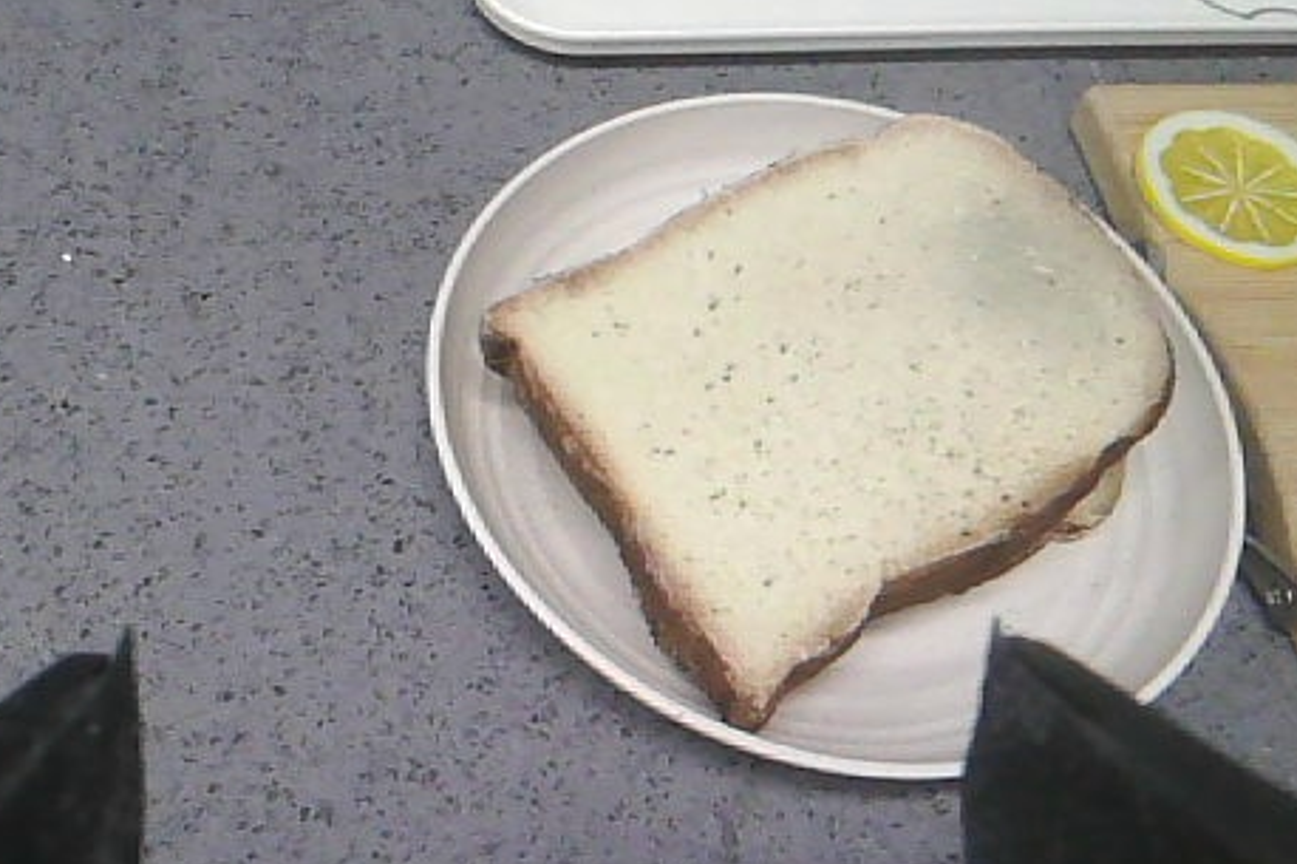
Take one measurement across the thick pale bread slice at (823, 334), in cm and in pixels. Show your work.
Actual span: about 10.7 cm
Edge pixels: (735, 189), (973, 581)
Apparent span = sqrt((973 - 735)^2 + (581 - 189)^2) = 459 px
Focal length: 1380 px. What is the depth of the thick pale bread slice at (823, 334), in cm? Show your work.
Depth = focal length * actual span / apparent span = 1380 * 10.7 / 459 = 32.2 cm
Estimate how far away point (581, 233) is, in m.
0.381
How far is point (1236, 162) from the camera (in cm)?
41.1
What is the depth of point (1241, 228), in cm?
39.8
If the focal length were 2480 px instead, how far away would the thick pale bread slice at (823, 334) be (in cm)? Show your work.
Depth = focal length * actual span / apparent span = 2480 * 10.7 / 459 = 57.8 cm
